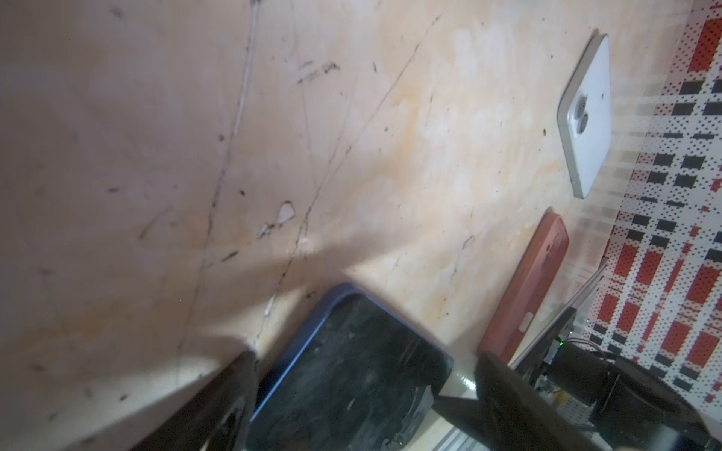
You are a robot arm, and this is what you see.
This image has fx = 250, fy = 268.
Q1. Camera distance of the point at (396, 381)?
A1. 14.7 cm.

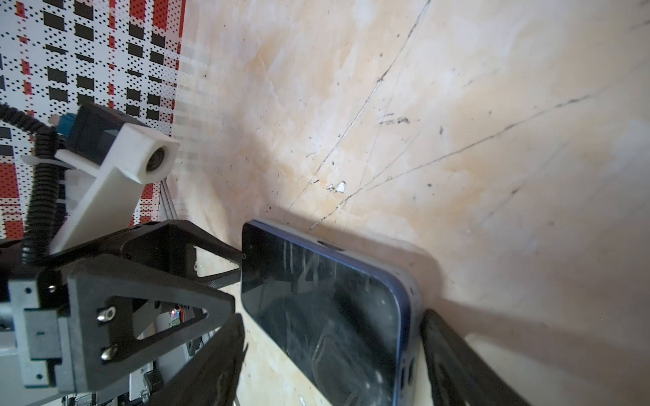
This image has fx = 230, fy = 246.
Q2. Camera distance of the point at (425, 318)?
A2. 9.3 cm.

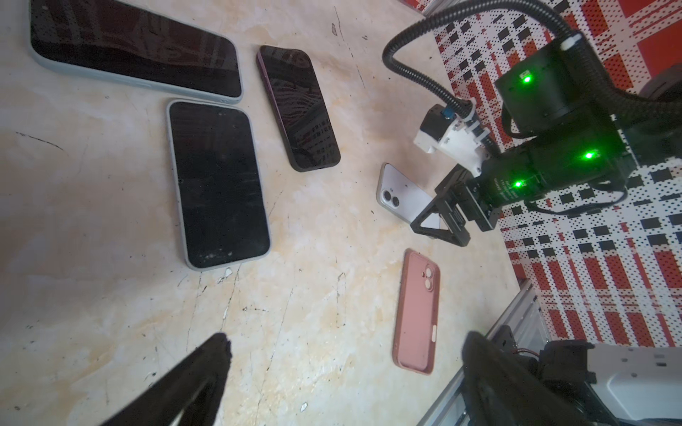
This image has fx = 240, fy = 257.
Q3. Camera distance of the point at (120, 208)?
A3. 18.9 cm.

